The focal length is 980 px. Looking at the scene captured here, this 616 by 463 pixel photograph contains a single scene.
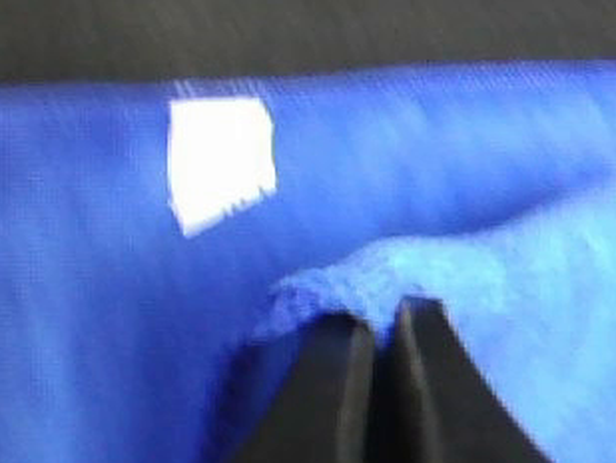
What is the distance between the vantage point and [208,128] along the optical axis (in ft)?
0.826

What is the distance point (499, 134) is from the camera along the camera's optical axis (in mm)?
281

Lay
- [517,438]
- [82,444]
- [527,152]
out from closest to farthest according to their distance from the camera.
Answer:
1. [517,438]
2. [82,444]
3. [527,152]

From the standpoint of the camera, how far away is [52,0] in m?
0.253

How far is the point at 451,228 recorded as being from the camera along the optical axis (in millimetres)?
267

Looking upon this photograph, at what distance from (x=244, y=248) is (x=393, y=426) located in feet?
0.488

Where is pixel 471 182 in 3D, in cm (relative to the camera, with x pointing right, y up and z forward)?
(4.6, 1.3, 27.3)

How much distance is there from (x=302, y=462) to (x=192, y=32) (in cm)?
19.6

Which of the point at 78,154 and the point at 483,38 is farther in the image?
the point at 483,38

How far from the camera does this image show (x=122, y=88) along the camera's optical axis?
24.9 cm

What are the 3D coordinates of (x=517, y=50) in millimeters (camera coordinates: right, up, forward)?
(65, 56, 299)

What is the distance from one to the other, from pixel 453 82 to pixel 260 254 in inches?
3.14

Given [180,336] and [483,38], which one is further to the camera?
[483,38]

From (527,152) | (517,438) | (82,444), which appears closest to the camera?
(517,438)

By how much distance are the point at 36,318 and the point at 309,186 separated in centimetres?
7.4

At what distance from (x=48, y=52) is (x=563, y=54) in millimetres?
157

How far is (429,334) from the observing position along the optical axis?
0.106 m

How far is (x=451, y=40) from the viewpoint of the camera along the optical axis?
292mm

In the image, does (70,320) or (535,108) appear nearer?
(70,320)

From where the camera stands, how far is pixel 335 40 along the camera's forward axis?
0.913 feet

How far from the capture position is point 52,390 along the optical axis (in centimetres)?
22.6

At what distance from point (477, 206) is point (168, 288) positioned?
0.089 m

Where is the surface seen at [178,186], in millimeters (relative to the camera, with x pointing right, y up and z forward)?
(-32, 11, 245)
